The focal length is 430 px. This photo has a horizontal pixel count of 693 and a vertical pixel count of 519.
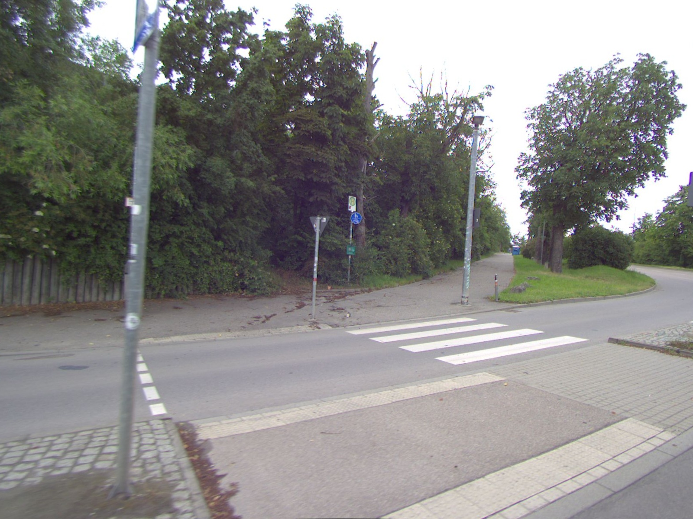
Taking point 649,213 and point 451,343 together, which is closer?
point 451,343

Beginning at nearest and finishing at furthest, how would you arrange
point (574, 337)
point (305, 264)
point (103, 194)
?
1. point (574, 337)
2. point (103, 194)
3. point (305, 264)

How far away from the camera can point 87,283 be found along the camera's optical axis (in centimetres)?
1058

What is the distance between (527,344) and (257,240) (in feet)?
41.3

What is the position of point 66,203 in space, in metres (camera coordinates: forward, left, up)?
(9.49, 6.24, 1.18)

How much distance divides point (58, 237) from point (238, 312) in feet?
14.7

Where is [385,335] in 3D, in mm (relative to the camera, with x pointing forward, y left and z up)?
(8264, -756, -1422)

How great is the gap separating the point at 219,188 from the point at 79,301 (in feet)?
16.2

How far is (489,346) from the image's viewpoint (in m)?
7.34

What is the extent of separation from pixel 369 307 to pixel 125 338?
6.24 metres

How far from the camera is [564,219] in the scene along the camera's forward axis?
2913cm

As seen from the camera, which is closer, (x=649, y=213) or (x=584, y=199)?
(x=584, y=199)

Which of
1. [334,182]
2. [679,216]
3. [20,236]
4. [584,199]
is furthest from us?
[679,216]

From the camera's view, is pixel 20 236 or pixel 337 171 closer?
pixel 20 236

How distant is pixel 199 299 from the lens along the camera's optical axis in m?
11.5

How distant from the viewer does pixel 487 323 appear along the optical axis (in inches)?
392

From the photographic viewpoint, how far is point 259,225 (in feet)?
50.7

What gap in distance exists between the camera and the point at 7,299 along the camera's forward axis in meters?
9.43

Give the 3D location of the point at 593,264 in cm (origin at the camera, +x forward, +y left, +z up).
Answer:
(3280, -1898, -36)

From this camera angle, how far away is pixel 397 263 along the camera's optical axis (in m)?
19.8

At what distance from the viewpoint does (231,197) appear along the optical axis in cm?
1308

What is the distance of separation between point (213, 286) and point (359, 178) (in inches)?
264

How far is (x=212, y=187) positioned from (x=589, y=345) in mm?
10331
